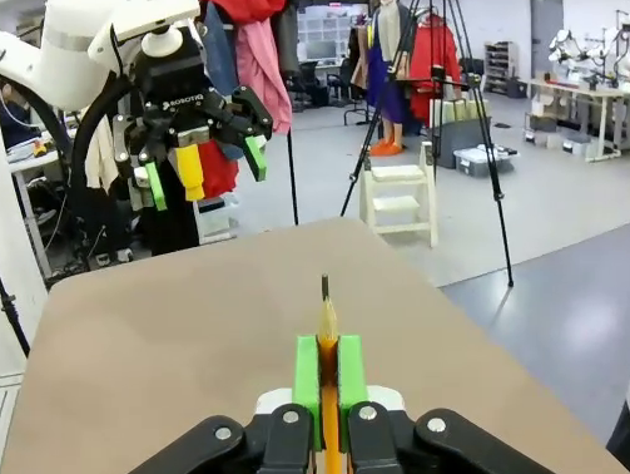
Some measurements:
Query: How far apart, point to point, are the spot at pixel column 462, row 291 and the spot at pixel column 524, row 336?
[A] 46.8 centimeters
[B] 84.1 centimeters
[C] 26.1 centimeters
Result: [A] 46.8 centimeters
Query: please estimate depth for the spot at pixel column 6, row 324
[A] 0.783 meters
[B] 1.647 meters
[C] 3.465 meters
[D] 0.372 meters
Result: [B] 1.647 meters
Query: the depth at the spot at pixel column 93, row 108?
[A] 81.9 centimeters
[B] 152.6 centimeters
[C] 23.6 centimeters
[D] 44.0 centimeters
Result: [D] 44.0 centimeters
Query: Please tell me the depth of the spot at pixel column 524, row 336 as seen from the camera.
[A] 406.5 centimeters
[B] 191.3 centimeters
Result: [B] 191.3 centimeters
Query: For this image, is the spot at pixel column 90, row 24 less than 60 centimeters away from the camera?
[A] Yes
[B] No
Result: [A] Yes
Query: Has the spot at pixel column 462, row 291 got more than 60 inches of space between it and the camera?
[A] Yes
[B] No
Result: [A] Yes
